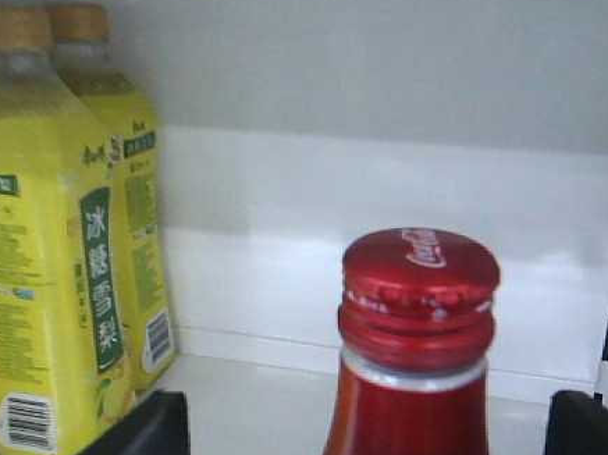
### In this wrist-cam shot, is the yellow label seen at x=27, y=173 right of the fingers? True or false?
false

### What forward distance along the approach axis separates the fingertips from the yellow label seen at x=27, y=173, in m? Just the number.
0.187

